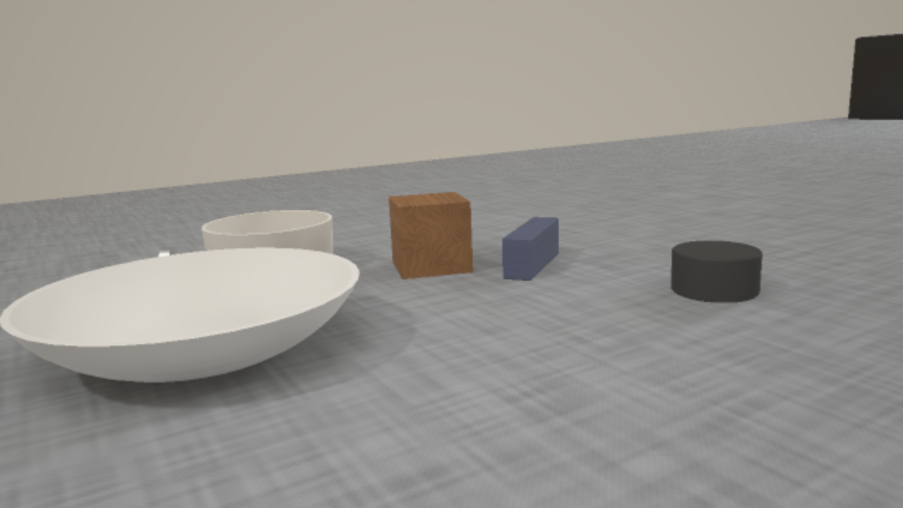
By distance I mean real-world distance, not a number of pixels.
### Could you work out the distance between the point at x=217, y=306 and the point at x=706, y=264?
approx. 0.235 m

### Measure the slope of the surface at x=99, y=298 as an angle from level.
approx. 48 degrees

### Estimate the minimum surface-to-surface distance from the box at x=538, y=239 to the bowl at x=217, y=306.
approx. 0.095 m

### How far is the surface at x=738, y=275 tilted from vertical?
approx. 0 degrees

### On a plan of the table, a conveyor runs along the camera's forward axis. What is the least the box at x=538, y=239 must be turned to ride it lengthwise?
approx. 23 degrees

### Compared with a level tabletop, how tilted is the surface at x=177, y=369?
approx. 41 degrees

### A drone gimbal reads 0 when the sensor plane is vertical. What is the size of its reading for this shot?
approx. 14 degrees

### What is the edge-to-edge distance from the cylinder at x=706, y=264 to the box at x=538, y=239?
approx. 0.072 m

